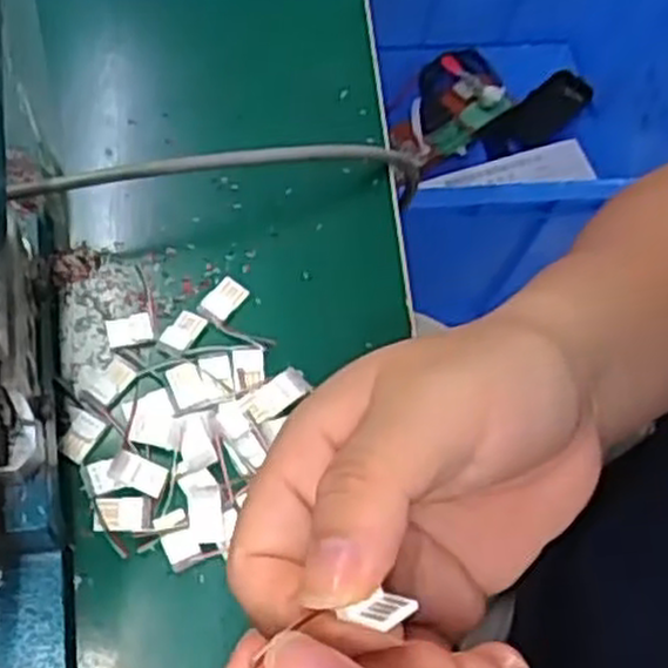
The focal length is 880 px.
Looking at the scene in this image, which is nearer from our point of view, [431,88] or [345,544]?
[345,544]

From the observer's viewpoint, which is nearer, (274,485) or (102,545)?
(274,485)

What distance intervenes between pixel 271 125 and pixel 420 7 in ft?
2.259

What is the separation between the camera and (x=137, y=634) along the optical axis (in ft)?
0.939

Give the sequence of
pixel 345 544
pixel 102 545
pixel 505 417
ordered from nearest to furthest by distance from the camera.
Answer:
pixel 345 544, pixel 505 417, pixel 102 545

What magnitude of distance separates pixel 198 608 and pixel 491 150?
2.611ft

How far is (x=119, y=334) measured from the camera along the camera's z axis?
13.10 inches

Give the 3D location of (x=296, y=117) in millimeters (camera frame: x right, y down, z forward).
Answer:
(-19, -93, 390)

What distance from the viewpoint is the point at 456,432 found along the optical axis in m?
0.220

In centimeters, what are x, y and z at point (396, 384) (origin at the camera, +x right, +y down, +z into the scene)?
(1.4, 1.3, 23.4)

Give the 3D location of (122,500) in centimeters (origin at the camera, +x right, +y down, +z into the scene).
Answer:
(-7.5, 5.9, 30.1)

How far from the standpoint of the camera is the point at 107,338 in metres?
0.332

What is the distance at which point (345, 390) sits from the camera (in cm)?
24.3

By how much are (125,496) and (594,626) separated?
0.576ft

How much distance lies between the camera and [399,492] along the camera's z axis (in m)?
0.210

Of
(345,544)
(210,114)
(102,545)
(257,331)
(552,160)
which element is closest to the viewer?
(345,544)

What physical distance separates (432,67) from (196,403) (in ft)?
2.618

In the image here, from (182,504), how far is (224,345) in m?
0.064

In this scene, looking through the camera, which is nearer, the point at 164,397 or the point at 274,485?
the point at 274,485

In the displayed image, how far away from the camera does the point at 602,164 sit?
1026 mm

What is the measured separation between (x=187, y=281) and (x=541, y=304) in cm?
13.7

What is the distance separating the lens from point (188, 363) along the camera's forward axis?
0.330 meters

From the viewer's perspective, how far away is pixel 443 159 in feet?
3.259
